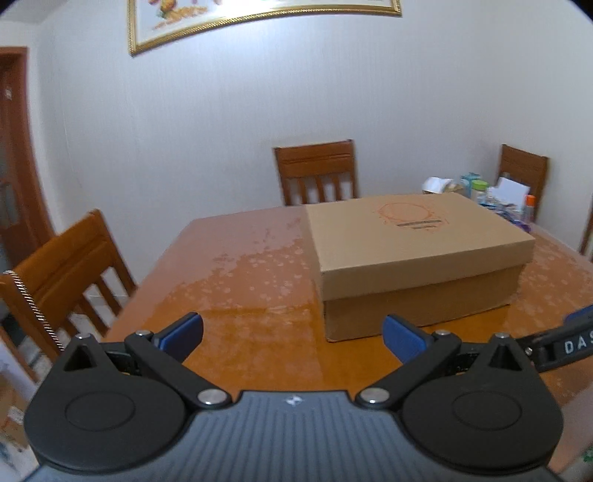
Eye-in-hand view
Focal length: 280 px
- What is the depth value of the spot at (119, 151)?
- 122.6 cm
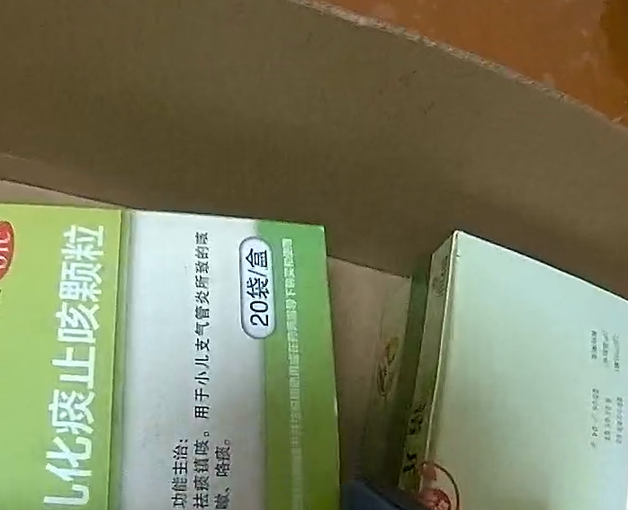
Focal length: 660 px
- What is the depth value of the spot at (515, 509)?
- 15.6 cm
